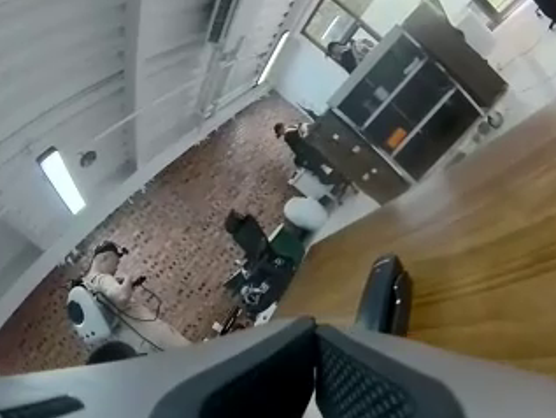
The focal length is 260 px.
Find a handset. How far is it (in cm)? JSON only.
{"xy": [384, 295], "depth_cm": 30.9}
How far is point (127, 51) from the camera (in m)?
1.76
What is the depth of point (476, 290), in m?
0.25
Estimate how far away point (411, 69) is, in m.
1.55
